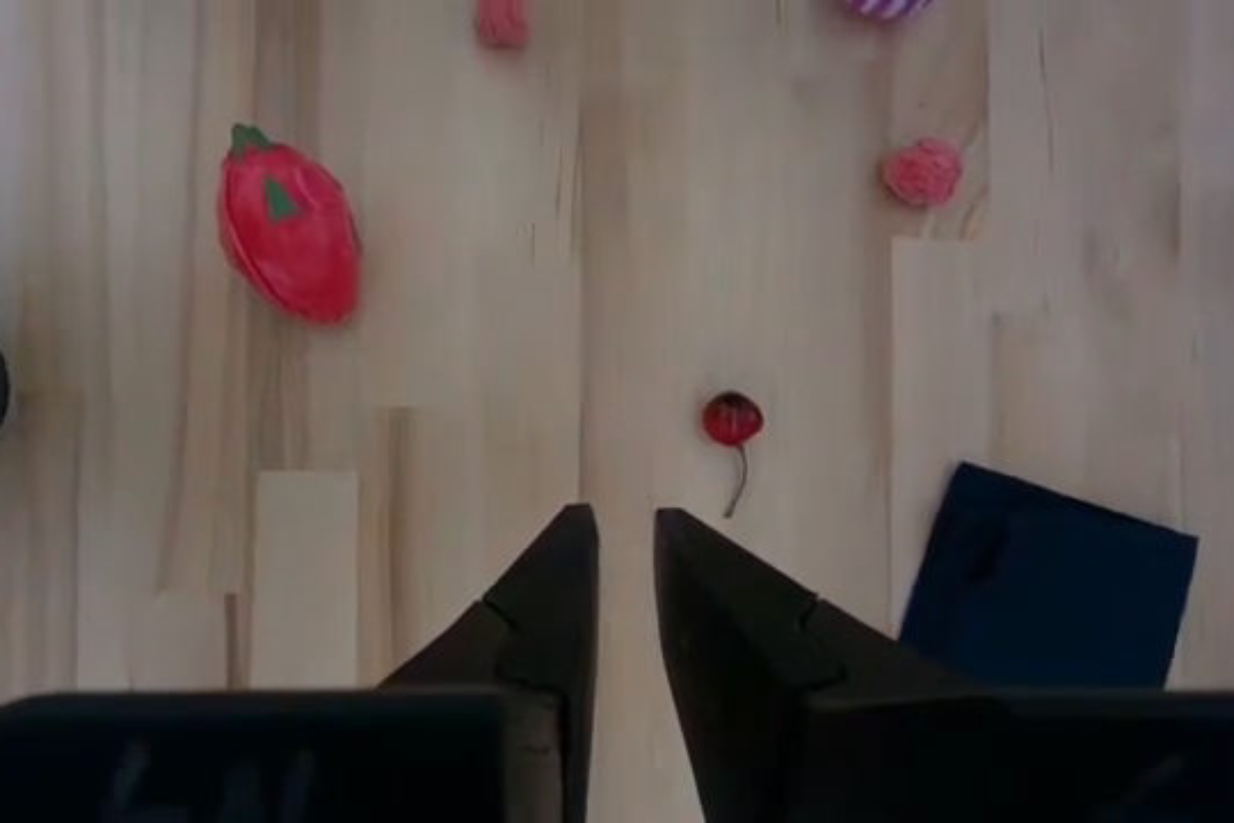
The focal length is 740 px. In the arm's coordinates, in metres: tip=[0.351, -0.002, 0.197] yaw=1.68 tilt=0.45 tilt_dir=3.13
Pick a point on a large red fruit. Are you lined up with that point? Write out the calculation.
Large red fruit: at (286, 220)
Going straight down, the gripper lands at: (556, 509)
Error right in the image ≈ -0.100 m
Error up in the image ≈ 0.105 m
Image right, in the arm's axes = (cos(yaw), sin(yaw)) = (cos(1.68), sin(1.68)) = (-0.109, 0.994)
Image up, in the arm's axes = (-sin(yaw), cos(yaw)) = (-0.994, -0.109)
Move = error right * image right + error up * image up = -0.100 * (-0.109, 0.994) + 0.105 * (-0.994, -0.109) = (-0.093, -0.111) m
Goal = tip + move = (0.351, -0.002) + (-0.093, -0.111) = (0.258, -0.113) m
Distance to move = sqrt((-0.093)^2 + (-0.111)^2) = 0.145 m
Lined up (within 0.02 m)? 0.145 >= 0.02, so no
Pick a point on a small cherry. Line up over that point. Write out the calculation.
Small cherry: at (732, 421)
Going straight down, the gripper lands at: (556, 509)
Error right in the image ≈ 0.071 m
Error up in the image ≈ 0.035 m
Image right, in the arm's axes = (cos(yaw), sin(yaw)) = (cos(1.68), sin(1.68)) = (-0.109, 0.994)
Image up, in the arm's axes = (-sin(yaw), cos(yaw)) = (-0.994, -0.109)
Move = error right * image right + error up * image up = 0.071 * (-0.109, 0.994) + 0.035 * (-0.994, -0.109) = (-0.043, 0.067) m
Goal = tip + move = (0.351, -0.002) + (-0.043, 0.067) = (0.308, 0.065) m
Distance to move = sqrt((-0.043)^2 + 0.067^2) = 0.080 m
Lined up before the move (within 0.02 m)? 0.080 >= 0.02, so no
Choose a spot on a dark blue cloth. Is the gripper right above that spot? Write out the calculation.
Dark blue cloth: at (1052, 581)
Going straight down, the gripper lands at: (556, 509)
Error right in the image ≈ 0.214 m
Error up in the image ≈ -0.031 m
Image right, in the arm's axes = (cos(yaw), sin(yaw)) = (cos(1.68), sin(1.68)) = (-0.109, 0.994)
Image up, in the arm's axes = (-sin(yaw), cos(yaw)) = (-0.994, -0.109)
Move = error right * image right + error up * image up = 0.214 * (-0.109, 0.994) + (-0.031) * (-0.994, -0.109) = (0.007, 0.216) m
Goal = tip + move = (0.351, -0.002) + (0.007, 0.216) = (0.358, 0.214) m
Distance to move = sqrt(0.007^2 + 0.216^2) = 0.216 m
Lined up (within 0.02 m)? 0.216 >= 0.02, so no
